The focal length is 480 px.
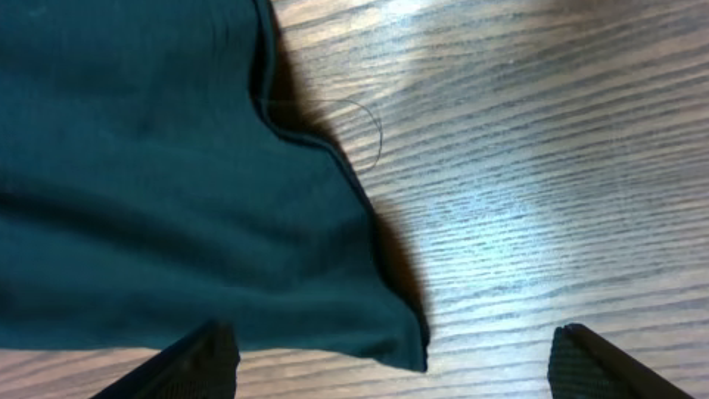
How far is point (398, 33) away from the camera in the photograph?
15.1 cm

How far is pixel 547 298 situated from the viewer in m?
0.188

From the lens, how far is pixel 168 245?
0.756 feet

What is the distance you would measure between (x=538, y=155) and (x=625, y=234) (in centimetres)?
4.4

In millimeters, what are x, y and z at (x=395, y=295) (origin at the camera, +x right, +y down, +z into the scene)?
(18, 41, 207)

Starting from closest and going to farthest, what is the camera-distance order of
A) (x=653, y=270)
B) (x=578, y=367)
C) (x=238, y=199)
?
1. (x=578, y=367)
2. (x=653, y=270)
3. (x=238, y=199)

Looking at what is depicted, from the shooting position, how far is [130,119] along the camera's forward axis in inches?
7.85

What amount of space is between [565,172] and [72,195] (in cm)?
21.7

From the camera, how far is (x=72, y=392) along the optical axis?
336 millimetres

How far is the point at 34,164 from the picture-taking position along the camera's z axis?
0.230 m

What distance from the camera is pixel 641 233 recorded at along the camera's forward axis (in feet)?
0.530

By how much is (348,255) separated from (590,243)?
9.5 centimetres

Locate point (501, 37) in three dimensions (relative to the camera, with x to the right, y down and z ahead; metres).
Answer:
(0.046, -0.050, 0.142)

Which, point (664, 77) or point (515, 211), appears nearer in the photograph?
point (664, 77)

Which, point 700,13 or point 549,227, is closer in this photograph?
point 700,13

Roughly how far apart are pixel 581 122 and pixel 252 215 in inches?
5.29

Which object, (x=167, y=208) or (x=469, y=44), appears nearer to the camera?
(x=469, y=44)

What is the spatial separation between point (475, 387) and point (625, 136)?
139mm

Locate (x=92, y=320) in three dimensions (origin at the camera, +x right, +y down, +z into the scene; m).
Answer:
(-0.146, 0.067, 0.282)

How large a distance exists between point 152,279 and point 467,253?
156 millimetres

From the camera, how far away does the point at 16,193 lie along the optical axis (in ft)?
0.800

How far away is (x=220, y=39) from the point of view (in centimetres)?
16.9

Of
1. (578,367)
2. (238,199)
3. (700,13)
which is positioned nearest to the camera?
(578,367)
